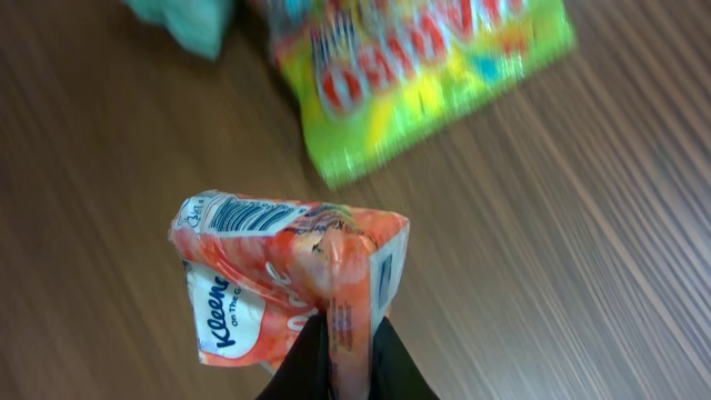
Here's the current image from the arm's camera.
> In this picture, how far from the camera is point (x=207, y=333) in inches? Just the number.
4.3
> In this picture, how far from the camera is point (x=267, y=36) in inches? Just the number.
8.7
> In this picture, how far from the camera is point (x=710, y=257) in inches? Just the number.
7.0
> In this picture, how far from the camera is point (x=609, y=88) in inches? Just the number.
7.2
> In this picture, how far from the camera is point (x=594, y=60) in inches? Just the number.
7.2
